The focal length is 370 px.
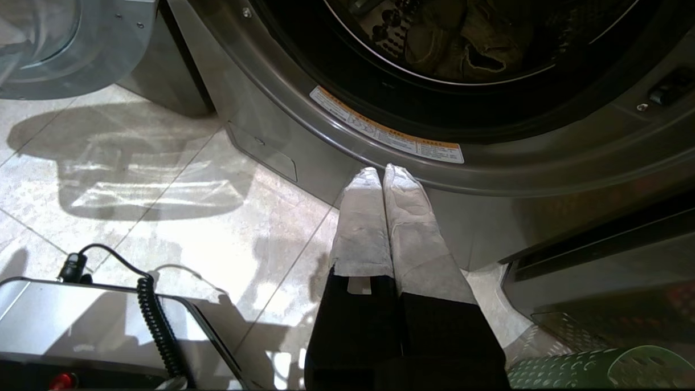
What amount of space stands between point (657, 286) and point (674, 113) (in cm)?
25.8

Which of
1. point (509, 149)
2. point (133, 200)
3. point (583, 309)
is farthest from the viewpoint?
point (133, 200)

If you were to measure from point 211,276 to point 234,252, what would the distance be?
0.211ft

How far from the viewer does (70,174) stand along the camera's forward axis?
0.81 meters

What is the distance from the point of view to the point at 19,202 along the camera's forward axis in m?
0.78

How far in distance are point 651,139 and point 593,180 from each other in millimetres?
67

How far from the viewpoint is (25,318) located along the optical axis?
48.6 cm

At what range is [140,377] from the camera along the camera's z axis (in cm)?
48.1

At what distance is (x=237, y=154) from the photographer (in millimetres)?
850

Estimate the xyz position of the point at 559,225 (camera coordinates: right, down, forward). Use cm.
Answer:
(27.5, 3.9, 47.1)

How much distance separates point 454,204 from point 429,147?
10.2 cm

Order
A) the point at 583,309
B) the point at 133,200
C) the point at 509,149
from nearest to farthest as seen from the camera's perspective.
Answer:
the point at 509,149 → the point at 583,309 → the point at 133,200

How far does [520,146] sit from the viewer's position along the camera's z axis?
417 millimetres

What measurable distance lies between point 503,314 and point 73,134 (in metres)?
1.04

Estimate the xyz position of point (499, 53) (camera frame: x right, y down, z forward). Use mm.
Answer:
(216, -202, 512)

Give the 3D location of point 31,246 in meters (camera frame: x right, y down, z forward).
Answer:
(-0.650, 0.105, 0.750)

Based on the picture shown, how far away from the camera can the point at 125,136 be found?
847 mm

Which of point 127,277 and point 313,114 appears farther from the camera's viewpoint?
point 127,277

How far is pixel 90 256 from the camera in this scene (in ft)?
2.47

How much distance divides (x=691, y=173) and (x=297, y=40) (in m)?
0.44

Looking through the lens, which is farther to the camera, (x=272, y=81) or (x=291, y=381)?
(x=291, y=381)

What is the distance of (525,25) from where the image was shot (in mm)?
572

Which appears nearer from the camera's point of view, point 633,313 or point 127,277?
point 633,313
